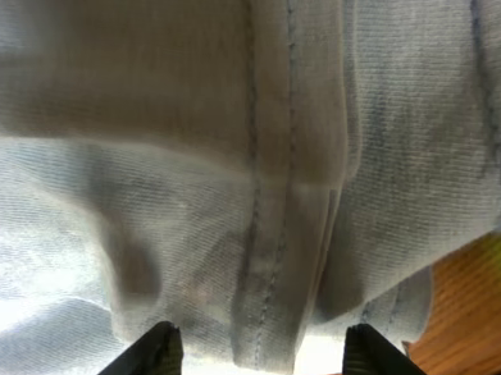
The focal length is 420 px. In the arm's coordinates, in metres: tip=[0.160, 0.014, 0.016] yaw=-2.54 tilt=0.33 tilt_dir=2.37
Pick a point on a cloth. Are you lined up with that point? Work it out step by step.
Cloth: pixel (192, 145)
Spot straight below the gripper: (259, 325)
Error right in the picture ≈ -0.012 m
Error up in the picture ≈ 0.043 m
Picture right, in the arm's axes = (cos(yaw), sin(yaw)) = (cos(-2.54), sin(-2.54)) = (-0.824, -0.566)
Picture up, in the arm's axes = (-sin(yaw), cos(yaw)) = (0.566, -0.824)
Move = error right × picture right + error up × picture up = -0.012 × (-0.824, -0.566) + 0.043 × (0.566, -0.824) = (0.034, -0.029) m
New position = tip + move = (0.160, 0.014) + (0.034, -0.029) = (0.194, -0.015) m
Length of the move = √(0.034² + (-0.029)²) = 0.045 m
Lined up (within 0.02 m)? 0.045 ≥ 0.02, so no
